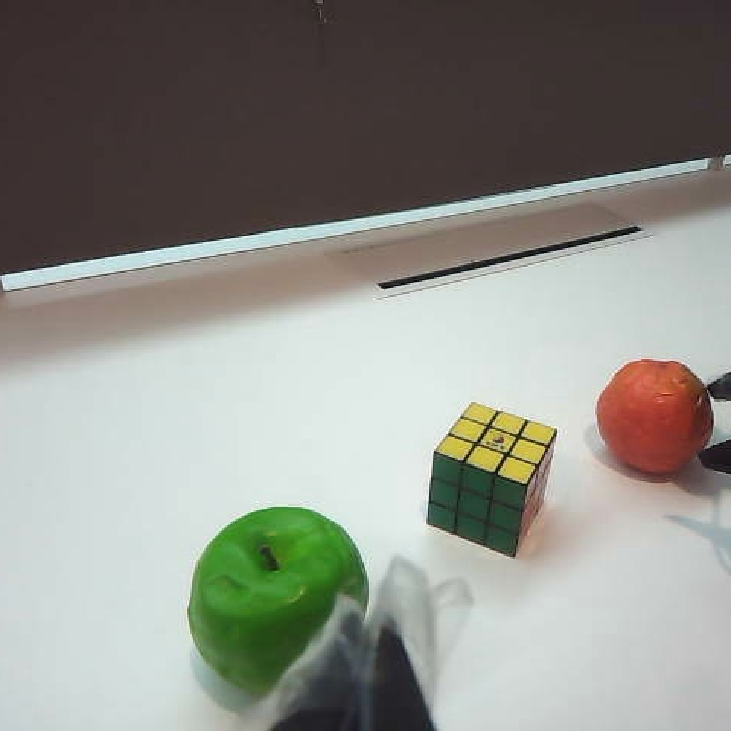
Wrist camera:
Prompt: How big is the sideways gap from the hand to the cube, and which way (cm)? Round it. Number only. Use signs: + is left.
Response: -4

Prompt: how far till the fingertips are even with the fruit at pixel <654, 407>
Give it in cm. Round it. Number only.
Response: 31

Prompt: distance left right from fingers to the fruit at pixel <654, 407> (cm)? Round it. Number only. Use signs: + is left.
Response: -15

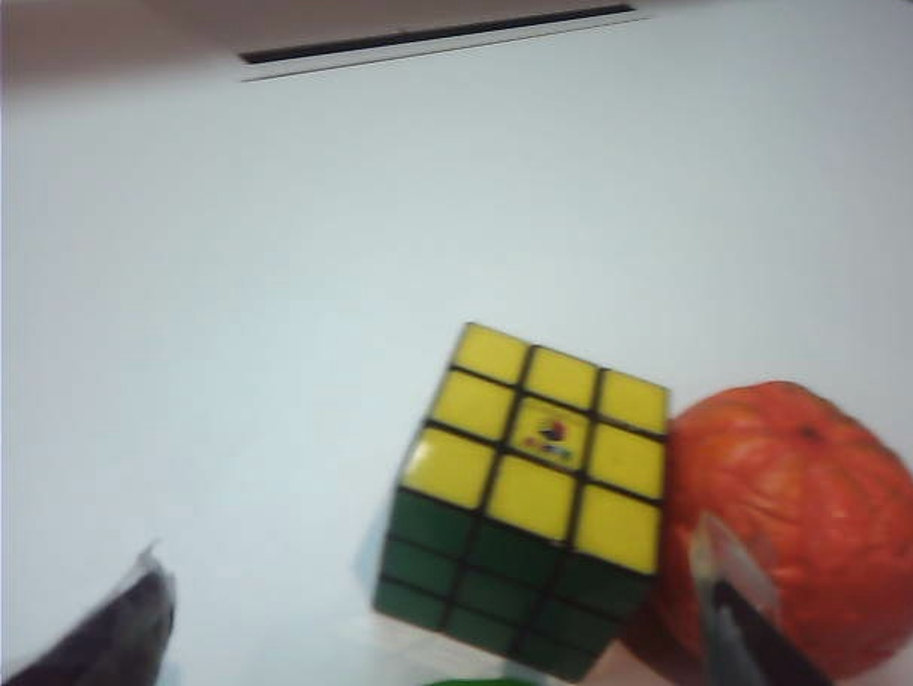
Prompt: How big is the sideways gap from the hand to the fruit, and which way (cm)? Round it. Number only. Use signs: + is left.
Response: -8

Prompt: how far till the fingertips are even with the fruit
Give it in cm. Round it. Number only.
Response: 5

